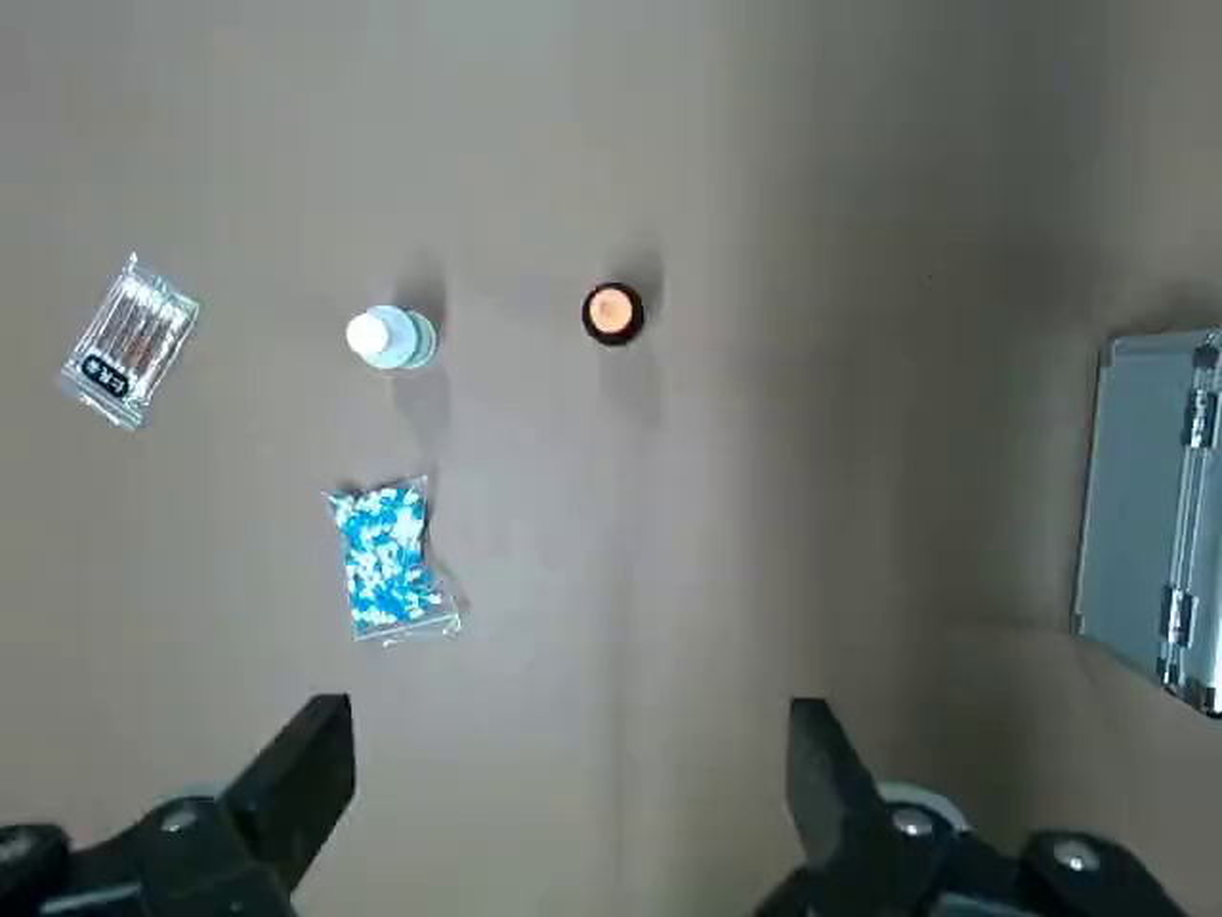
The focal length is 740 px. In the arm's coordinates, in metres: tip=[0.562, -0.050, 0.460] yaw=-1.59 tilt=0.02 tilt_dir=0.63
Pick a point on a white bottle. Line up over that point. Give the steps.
White bottle: at (388, 335)
Going straight down, the gripper lands at: (621, 469)
Offset right in the image ≈ -0.162 m
Offset up in the image ≈ 0.105 m
Image right, in the arm's axes = (cos(yaw), sin(yaw)) = (cos(-1.59), sin(-1.59)) = (-0.019, -1.000)
Image up, in the arm's axes = (-sin(yaw), cos(yaw)) = (1.000, -0.019)
Move = offset right × image right + offset up × image up = -0.162 × (-0.019, -1.000) + 0.105 × (1.000, -0.019) = (0.108, 0.160) m
New position = tip + move = (0.562, -0.050) + (0.108, 0.160) = (0.670, 0.110) m
Distance to move = √(0.108² + 0.160²) = 0.193 m
Lined up already (within 0.02 m)? 0.193 ≥ 0.02, so no
